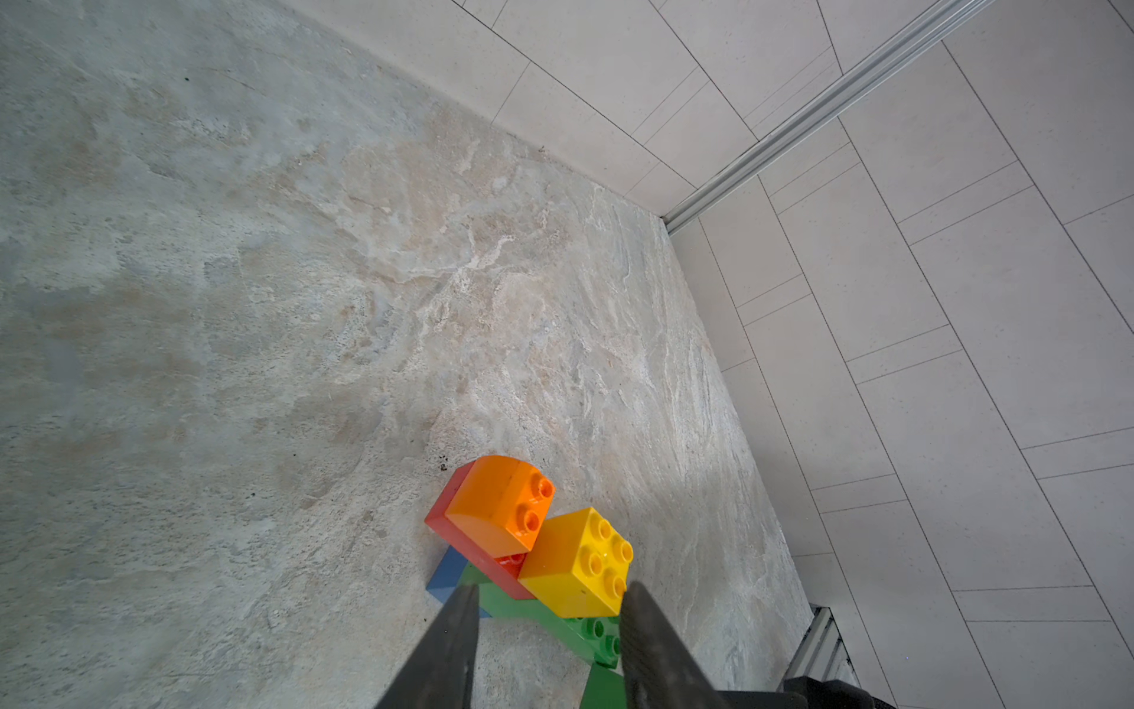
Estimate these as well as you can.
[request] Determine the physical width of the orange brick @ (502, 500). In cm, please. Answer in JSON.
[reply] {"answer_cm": 3.9}
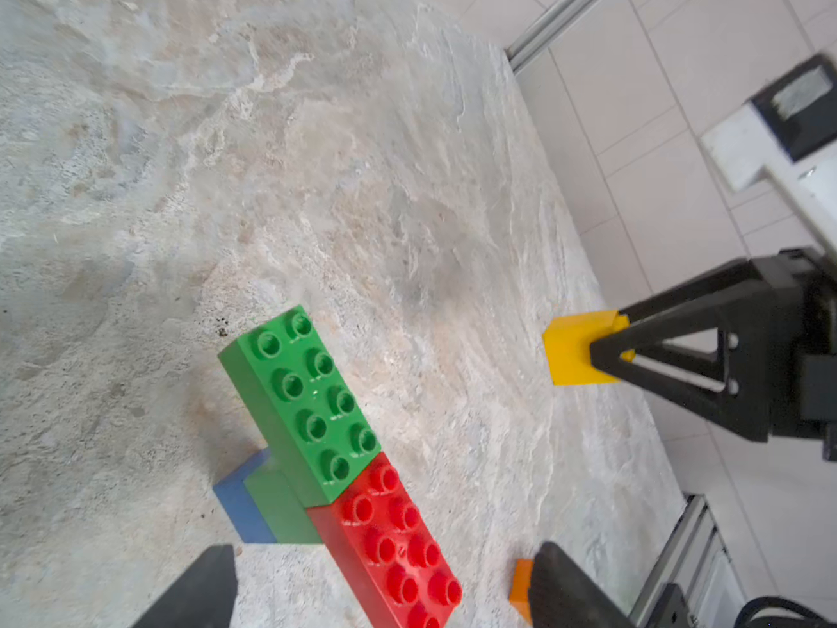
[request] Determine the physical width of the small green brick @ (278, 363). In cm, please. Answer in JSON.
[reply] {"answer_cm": 3.3}
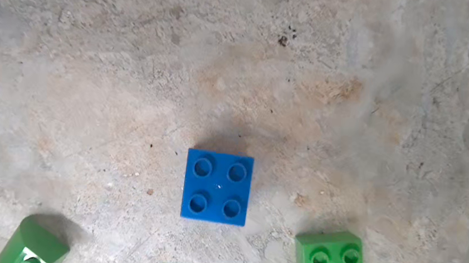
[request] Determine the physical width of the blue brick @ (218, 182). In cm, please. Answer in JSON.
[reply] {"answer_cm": 3.2}
